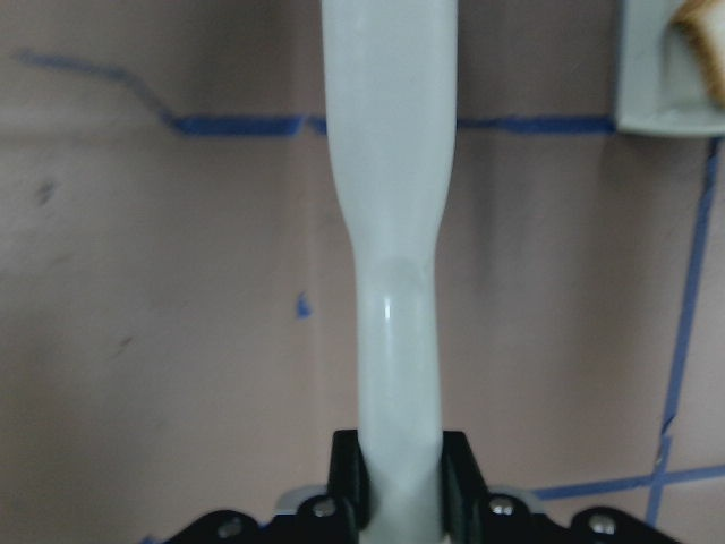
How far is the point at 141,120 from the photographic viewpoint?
250mm

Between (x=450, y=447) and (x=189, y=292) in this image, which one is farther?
(x=189, y=292)

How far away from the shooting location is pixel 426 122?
14.8cm

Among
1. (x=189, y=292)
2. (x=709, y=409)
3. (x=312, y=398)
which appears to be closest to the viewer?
(x=189, y=292)

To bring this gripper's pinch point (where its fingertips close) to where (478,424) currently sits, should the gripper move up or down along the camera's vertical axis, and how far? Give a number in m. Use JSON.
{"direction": "down", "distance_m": 0.036}

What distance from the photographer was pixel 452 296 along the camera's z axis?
30.0cm

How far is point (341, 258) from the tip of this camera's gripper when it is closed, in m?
0.14

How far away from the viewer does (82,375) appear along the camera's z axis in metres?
0.28

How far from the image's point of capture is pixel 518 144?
11.05 inches

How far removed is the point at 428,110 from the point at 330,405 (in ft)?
0.68

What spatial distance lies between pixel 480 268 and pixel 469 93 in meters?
0.09

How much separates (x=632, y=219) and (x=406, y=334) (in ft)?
0.71

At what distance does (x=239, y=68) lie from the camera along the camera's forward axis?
0.25 metres

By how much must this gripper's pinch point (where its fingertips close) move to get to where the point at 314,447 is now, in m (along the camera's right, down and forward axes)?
(-0.043, 0.046, 0.155)

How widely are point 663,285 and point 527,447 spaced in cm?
13.2

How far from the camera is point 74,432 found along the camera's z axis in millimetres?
290

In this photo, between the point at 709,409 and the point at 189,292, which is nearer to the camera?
the point at 189,292

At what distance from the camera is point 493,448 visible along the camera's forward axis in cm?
33.5

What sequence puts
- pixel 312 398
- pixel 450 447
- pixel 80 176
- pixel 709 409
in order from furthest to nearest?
pixel 709 409 > pixel 312 398 > pixel 80 176 > pixel 450 447

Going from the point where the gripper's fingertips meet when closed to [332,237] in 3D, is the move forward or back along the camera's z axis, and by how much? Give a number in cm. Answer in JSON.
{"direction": "forward", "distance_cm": 12.0}

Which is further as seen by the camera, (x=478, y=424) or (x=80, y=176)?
(x=478, y=424)

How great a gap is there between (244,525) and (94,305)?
20.4 centimetres

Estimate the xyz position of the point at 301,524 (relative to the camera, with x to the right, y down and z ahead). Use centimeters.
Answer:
(-1.3, 5.1, 10.8)

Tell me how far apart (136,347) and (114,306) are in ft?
0.08

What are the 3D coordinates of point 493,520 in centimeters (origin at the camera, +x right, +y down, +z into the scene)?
(2.6, 5.1, 10.9)

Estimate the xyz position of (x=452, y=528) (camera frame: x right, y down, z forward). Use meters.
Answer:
(0.023, 0.067, 0.139)

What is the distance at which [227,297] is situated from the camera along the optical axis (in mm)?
281
